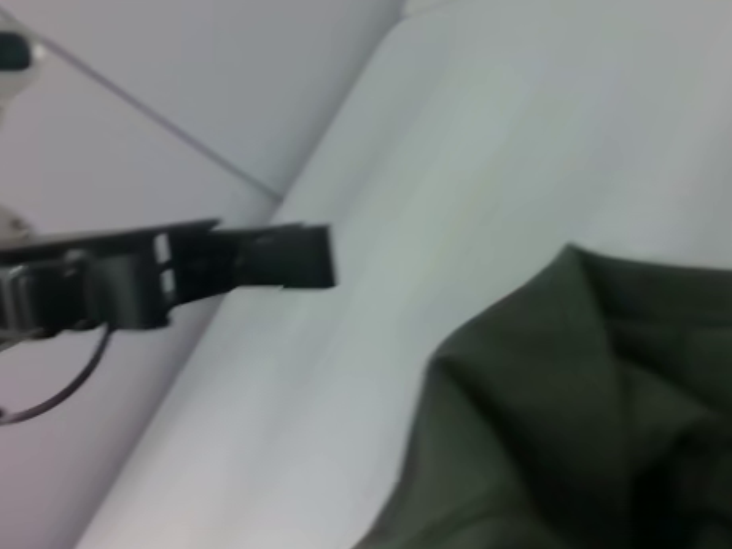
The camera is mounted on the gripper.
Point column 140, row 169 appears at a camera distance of 33 in.
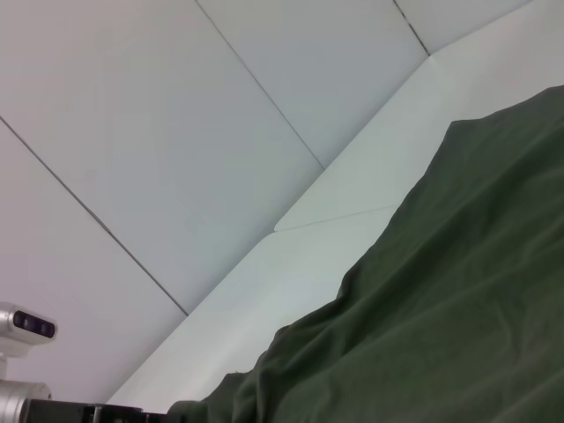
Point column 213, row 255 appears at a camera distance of 36 in.
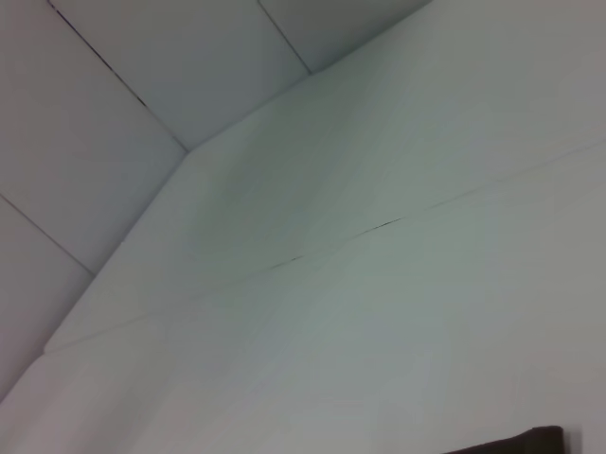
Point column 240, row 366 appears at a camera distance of 20 in.
